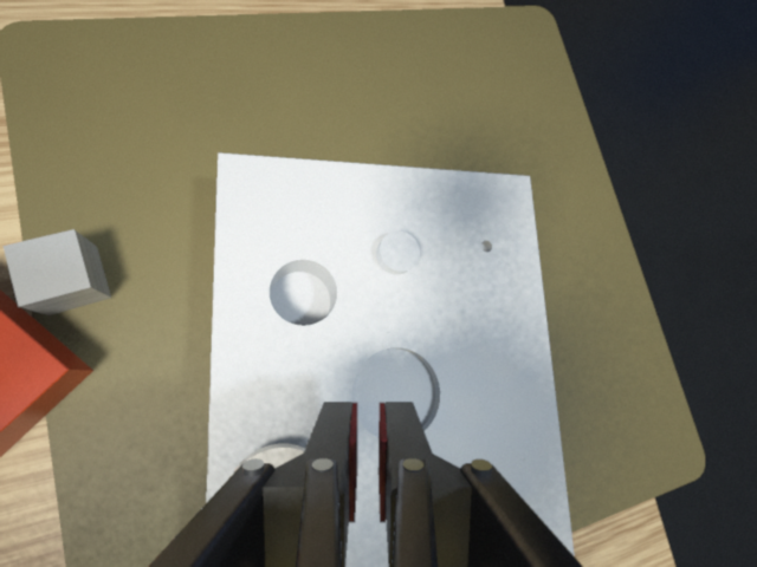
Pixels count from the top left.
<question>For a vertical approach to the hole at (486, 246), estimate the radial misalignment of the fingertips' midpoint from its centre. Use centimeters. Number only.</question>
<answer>11.4</answer>
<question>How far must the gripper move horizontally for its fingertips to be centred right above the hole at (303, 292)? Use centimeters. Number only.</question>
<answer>6.0</answer>
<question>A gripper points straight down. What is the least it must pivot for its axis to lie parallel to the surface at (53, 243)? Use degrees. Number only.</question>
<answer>90</answer>
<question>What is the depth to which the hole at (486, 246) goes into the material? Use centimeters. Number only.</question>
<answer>0.6</answer>
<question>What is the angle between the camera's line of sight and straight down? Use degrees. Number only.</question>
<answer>18</answer>
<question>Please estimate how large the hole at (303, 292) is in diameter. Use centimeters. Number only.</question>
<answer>3.1</answer>
